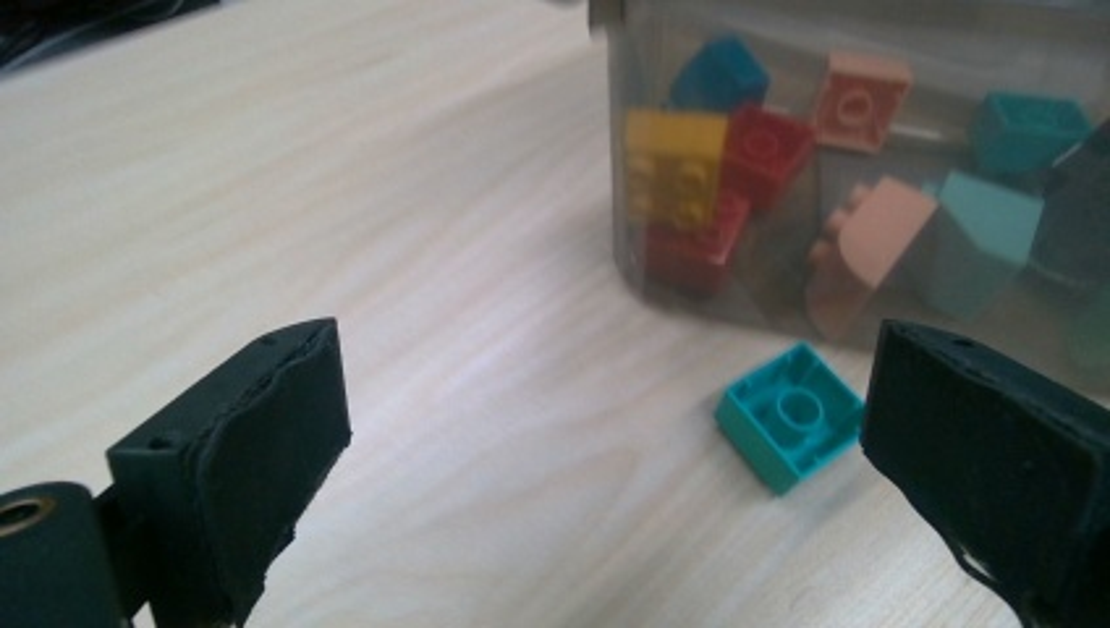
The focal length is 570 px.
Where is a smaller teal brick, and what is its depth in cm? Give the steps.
Pixel: (789, 412)
Edge pixels: (741, 454), (836, 380)
Span in pixels = sqrt((836 - 741)**2 + (454 - 380)**2) = 120 px
Real span ~ 3.6 cm
Distance = focal length * real span / span in pixels = 570 * 3.6 / 120 = 17.1 cm
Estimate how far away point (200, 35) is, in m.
0.326
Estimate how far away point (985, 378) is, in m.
0.071
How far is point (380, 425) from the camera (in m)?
0.188
